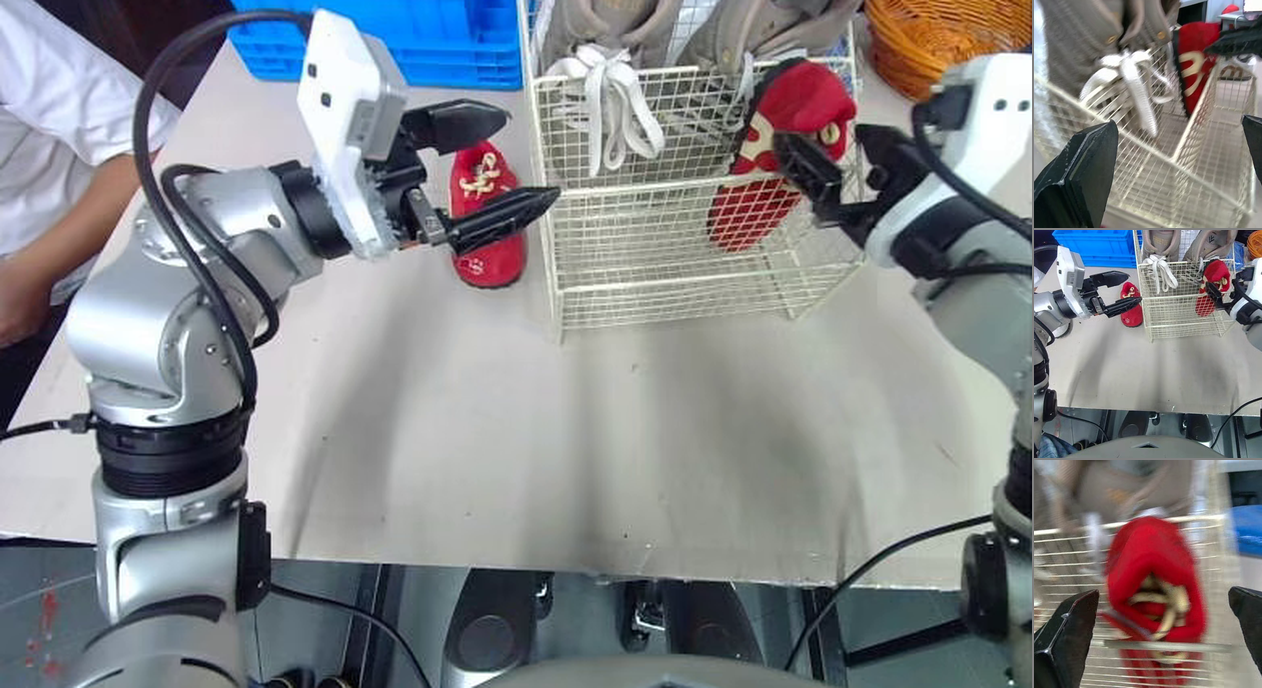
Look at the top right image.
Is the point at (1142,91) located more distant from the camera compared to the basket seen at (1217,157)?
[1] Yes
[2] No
[2]

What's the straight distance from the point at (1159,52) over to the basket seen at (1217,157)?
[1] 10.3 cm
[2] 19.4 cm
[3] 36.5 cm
[2]

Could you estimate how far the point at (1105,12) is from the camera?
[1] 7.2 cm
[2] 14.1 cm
[2]

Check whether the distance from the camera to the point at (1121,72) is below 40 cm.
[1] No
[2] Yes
[2]

